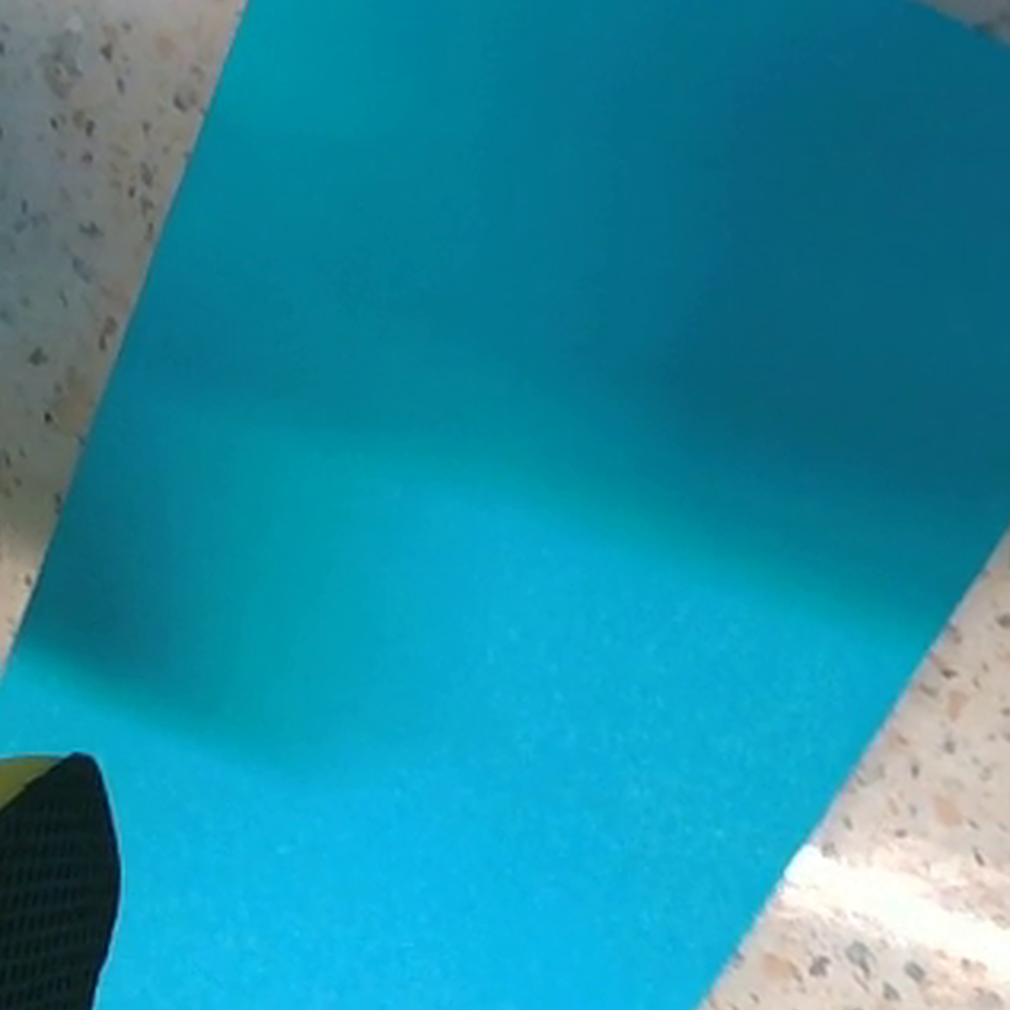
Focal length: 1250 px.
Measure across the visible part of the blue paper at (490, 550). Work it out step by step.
Physical span ≈ 9.7 cm
Opposite edges: (115, 373), (870, 729)
Apparent span = √((870 − 115)² + (729 − 373)²) = 835 px
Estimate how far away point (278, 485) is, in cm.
14.8
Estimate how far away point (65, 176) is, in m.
0.17
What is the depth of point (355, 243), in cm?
14.0
